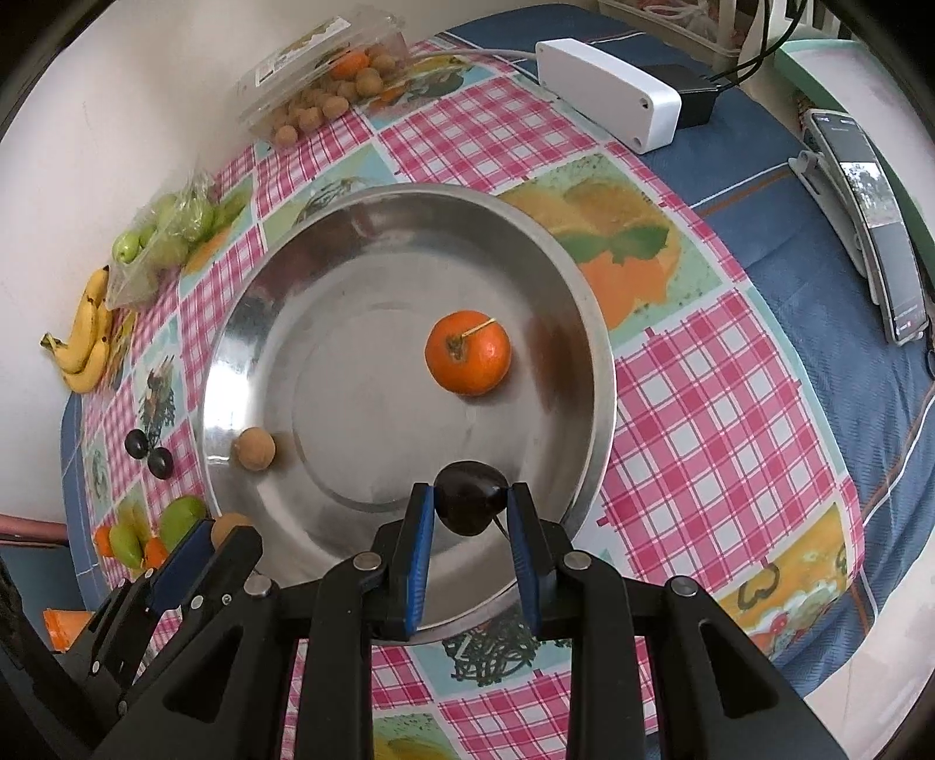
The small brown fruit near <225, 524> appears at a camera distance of 139 millimetres.
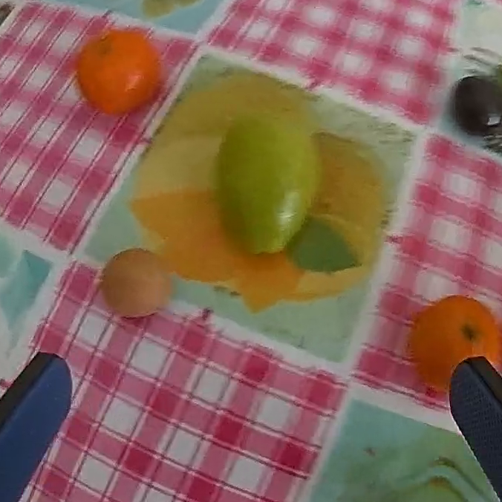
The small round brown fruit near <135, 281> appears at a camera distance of 159 millimetres.
